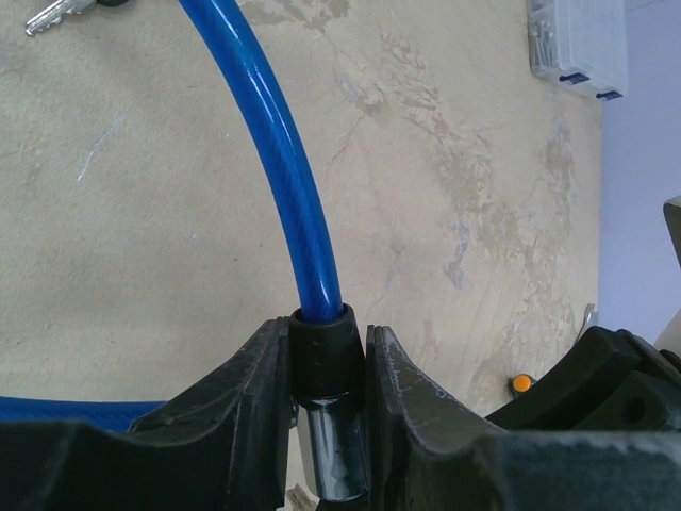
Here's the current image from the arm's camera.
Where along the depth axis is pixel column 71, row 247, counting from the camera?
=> 19.8 cm.
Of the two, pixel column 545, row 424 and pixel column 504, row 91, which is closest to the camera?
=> Pixel column 545, row 424.
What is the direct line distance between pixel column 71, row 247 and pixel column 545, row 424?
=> 19.9 cm.
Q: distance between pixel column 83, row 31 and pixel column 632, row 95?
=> 73.7 cm.
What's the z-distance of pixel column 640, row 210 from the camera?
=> 63.9 cm.
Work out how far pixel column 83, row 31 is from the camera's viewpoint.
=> 20.3 cm.
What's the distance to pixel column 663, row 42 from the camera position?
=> 65.2 cm.
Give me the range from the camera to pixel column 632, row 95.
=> 67.1 cm.
